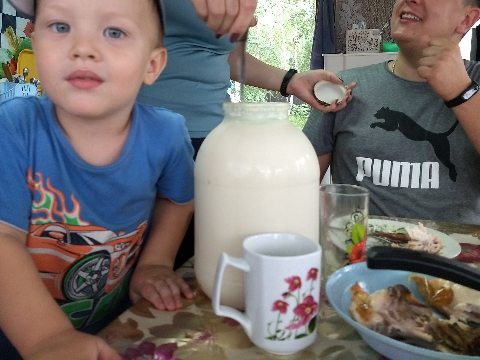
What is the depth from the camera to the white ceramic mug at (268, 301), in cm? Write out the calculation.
Edges: (273, 232), (272, 353)
Real size across the line of sight ≈ 12.4 cm
Size in the image = √((273 - 272)² + (353 - 232)²) = 121 px
Focal length ≈ 420 px
Depth = focal length · real size / size in the image = 420 · 12.4 / 121 = 43.0 cm
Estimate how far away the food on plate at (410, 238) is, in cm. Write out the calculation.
Edges: (368, 229), (442, 242)
Real size across the line of sight ≈ 13.2 cm
Size in the image = √((442 - 368)² + (242 - 229)²) = 75 px
Depth = focal length · real size / size in the image = 420 · 13.2 / 75 = 73.9 cm
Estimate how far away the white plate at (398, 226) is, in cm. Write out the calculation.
Edges: (367, 233), (459, 245)
Real size across the line of sight ≈ 17.4 cm
Size in the image = √((459 - 367)² + (245 - 233)²) = 93 px
Depth = focal length · real size / size in the image = 420 · 17.4 / 93 = 78.6 cm
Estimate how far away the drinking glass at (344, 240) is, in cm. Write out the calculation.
Edges: (324, 185), (324, 284)
Real size across the line of sight ≈ 15.9 cm
Size in the image = 284 - 185 = 99 px
Depth = focal length · real size / size in the image = 420 · 15.9 / 99 = 67.5 cm
